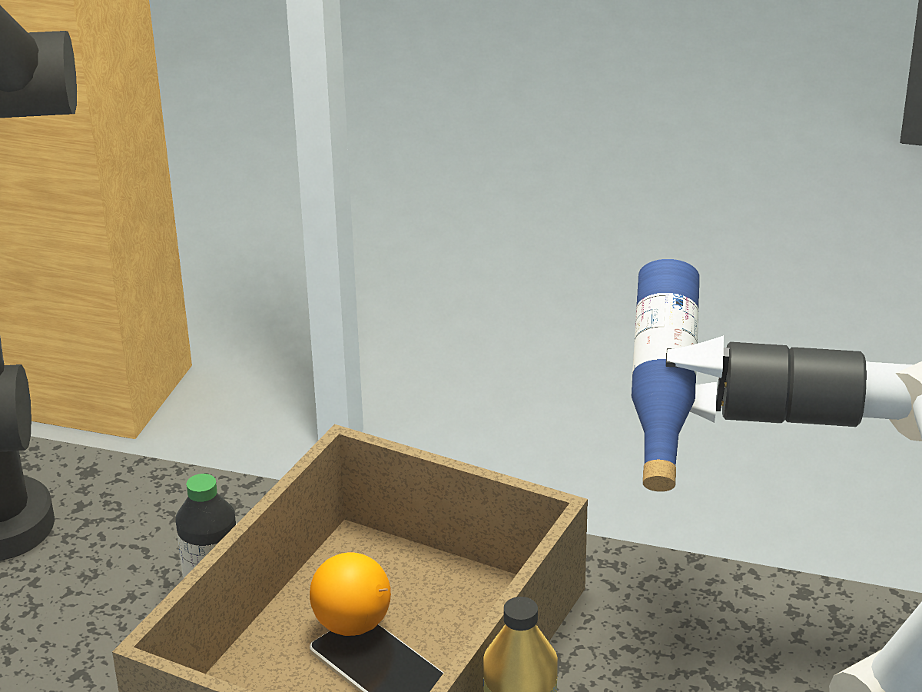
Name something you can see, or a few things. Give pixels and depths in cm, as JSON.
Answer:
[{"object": "phone", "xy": [376, 662], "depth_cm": 176.9}]

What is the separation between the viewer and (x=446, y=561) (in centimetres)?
191.1

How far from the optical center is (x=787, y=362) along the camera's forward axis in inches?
64.60

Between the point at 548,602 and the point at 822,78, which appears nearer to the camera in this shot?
the point at 548,602

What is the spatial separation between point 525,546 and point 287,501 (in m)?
0.254

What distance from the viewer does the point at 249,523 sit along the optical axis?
178.4cm

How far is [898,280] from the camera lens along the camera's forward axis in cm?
387.4

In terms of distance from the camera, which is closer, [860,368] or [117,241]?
[860,368]

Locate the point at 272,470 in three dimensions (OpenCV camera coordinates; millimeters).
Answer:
(-354, 234, 3329)

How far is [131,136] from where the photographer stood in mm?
3206

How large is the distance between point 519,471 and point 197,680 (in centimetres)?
175.5

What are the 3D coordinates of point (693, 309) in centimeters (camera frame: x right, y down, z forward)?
(22.3, -3.5, 170.0)

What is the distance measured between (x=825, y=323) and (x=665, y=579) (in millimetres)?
1949

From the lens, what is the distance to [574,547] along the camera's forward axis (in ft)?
5.929

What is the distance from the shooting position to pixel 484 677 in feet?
5.219

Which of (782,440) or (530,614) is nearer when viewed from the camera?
(530,614)

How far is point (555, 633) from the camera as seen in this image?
1818 millimetres

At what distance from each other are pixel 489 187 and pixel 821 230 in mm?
791
